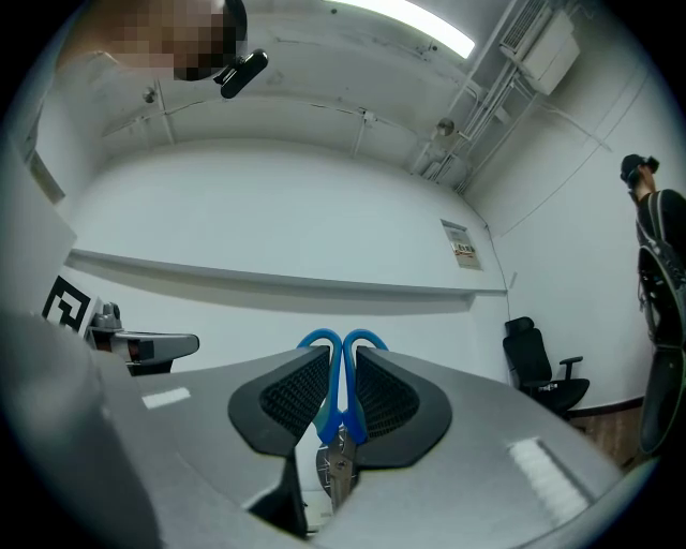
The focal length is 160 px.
The camera is separated from the surface at column 389, row 211 by 1.25 m.
Judging by eye, the surface at column 455, row 205 is 1.71 m from the camera.
From the camera's viewpoint, the farther of the surface at column 487, row 202 and the surface at column 414, row 313 is the surface at column 487, row 202.
The surface at column 251, row 329 is at a depth of 0.79 m.
From the camera's viewpoint, the farther of the surface at column 413, row 147 and the surface at column 248, row 156 is the surface at column 413, row 147.
As the crow flies, the surface at column 248, row 156 to the surface at column 251, row 329 is 1.48 m.
